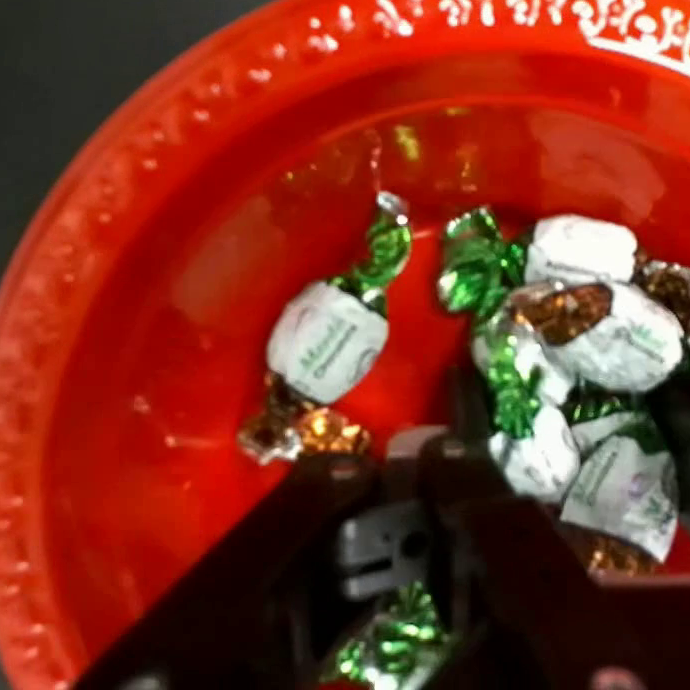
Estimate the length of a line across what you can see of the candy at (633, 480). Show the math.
Real span ≈ 2.0 cm
Opposite edges: (587, 461), (676, 499)
Span in the image = √((676 - 587)² + (499 - 461)²) = 97 px
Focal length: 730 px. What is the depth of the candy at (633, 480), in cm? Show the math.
Distance = focal length × real span / span in the image = 730 × 2.0 / 97 = 15.1 cm
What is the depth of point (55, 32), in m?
0.156
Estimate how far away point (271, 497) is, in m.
0.111
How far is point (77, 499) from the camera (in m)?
0.124
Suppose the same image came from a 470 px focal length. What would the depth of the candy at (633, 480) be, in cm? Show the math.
Distance = focal length × real span / span in the image = 470 × 2.0 / 97 = 9.7 cm
